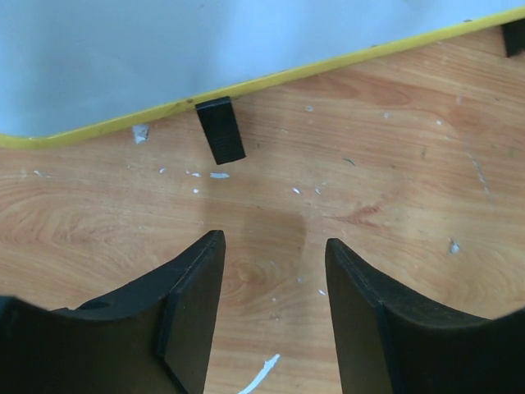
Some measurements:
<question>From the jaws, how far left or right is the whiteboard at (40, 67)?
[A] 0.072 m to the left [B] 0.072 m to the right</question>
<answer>A</answer>
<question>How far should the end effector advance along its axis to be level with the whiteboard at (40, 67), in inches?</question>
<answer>0.7 in</answer>
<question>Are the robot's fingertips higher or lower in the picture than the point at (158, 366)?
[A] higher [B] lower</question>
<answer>A</answer>
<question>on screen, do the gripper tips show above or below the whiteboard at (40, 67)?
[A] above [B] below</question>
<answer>B</answer>
